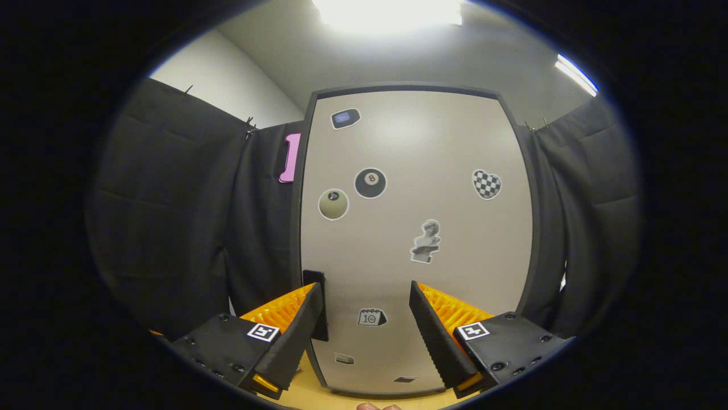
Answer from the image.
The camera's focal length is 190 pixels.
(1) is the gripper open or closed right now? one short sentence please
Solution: the gripper is open.
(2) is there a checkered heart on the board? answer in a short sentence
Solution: yes, there's a black and white checkered heart on it.
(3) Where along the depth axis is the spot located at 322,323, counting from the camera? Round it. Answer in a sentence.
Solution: The range from the camera to the spot located at 322,323 is 22 cm.
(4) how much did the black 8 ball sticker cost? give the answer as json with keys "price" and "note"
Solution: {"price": null, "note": "can't tell the price from a photo"}
